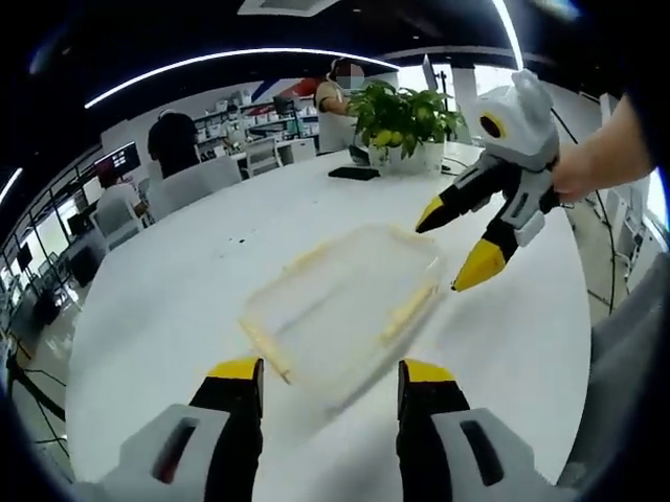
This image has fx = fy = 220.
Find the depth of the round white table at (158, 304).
Roughly 27.7 cm.
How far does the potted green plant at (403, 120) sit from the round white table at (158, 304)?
Roughly 73.0 cm.
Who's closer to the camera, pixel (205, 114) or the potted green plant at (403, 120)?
The potted green plant at (403, 120).
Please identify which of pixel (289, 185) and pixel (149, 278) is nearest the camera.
Pixel (149, 278).
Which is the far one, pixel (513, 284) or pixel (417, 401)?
Pixel (513, 284).
